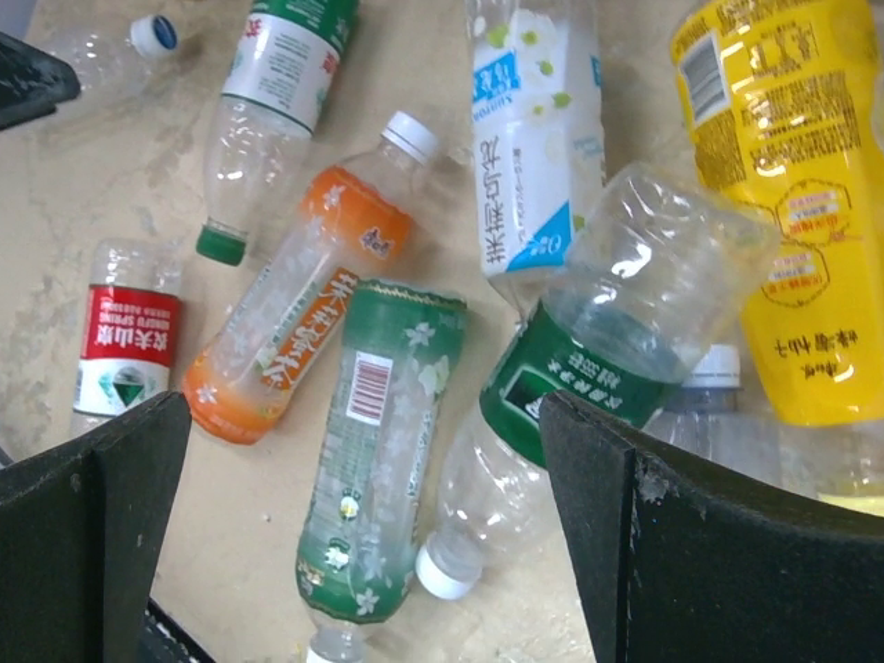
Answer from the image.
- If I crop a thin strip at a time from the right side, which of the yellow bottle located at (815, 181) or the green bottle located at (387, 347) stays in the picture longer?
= the green bottle
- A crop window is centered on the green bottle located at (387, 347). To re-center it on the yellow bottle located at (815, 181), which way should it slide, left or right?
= right
